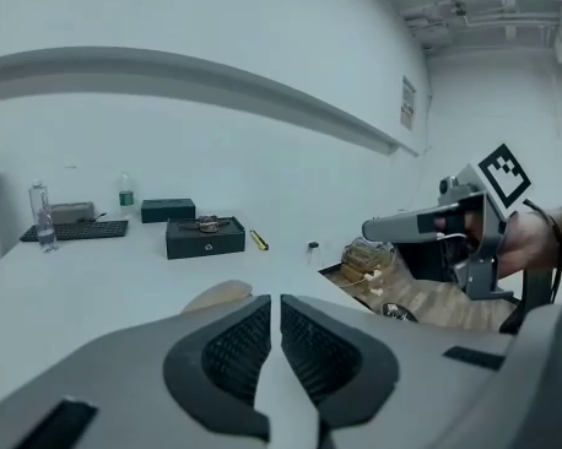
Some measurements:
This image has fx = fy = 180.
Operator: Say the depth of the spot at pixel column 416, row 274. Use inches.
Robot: 7.6 inches
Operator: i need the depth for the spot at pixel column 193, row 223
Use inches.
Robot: 23.1 inches
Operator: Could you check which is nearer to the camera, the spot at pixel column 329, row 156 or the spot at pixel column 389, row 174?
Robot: The spot at pixel column 329, row 156
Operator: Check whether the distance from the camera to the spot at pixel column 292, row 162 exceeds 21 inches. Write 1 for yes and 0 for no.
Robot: 1
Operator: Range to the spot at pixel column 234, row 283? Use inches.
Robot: 14.6 inches
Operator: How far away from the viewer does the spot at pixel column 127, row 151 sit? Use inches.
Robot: 26.2 inches
